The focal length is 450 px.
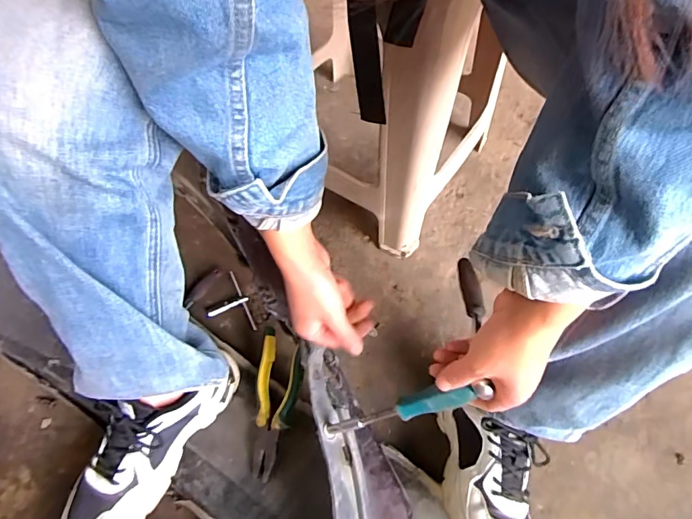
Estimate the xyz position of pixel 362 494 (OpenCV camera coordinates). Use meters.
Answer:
(0.018, 0.254, 0.488)

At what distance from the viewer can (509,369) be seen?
1.099 ft

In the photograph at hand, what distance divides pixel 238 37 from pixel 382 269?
553 millimetres

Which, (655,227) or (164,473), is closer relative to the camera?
(655,227)

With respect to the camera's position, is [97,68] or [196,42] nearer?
[196,42]

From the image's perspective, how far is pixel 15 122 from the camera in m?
0.283

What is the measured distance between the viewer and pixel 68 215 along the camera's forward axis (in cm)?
34.6

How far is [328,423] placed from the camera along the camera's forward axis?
1.653 feet

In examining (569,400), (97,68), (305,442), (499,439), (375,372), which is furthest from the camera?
(375,372)

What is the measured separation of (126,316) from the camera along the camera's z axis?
16.19 inches

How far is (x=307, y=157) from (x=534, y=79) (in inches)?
8.64

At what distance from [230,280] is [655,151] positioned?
2.018 feet

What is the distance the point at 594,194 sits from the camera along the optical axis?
274mm

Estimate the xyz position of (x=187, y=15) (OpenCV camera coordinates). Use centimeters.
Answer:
(-8.3, -12.8, 23.6)

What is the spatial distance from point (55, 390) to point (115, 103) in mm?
481

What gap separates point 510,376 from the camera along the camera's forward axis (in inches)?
13.36

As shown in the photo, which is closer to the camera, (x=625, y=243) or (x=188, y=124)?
(x=625, y=243)

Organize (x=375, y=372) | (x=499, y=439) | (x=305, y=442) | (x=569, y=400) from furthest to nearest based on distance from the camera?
(x=375, y=372) → (x=305, y=442) → (x=499, y=439) → (x=569, y=400)

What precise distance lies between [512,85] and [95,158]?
94.2 centimetres

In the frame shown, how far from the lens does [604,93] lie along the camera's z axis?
25.5 cm

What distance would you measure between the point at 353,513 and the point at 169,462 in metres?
0.245

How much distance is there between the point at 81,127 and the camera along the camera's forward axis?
12.11 inches

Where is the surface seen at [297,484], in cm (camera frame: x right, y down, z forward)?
(-6.2, 29.1, 58.3)
